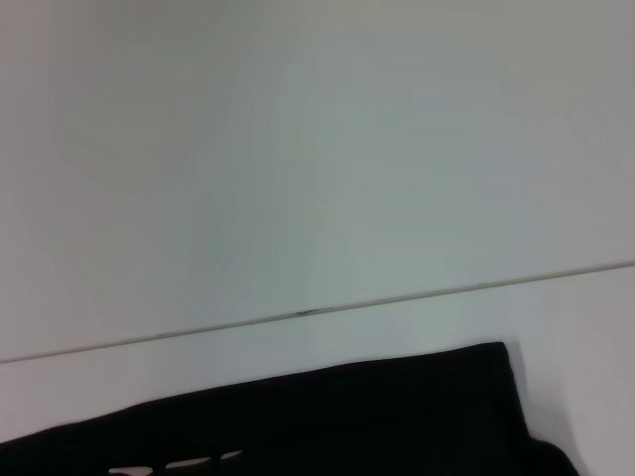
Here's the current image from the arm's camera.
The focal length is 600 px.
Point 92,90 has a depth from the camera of 649 mm.
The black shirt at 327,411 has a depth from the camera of 355 mm.
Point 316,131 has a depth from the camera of 485 mm.
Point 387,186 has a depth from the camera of 426 mm.
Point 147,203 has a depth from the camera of 517 mm.
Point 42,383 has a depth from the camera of 453 mm.
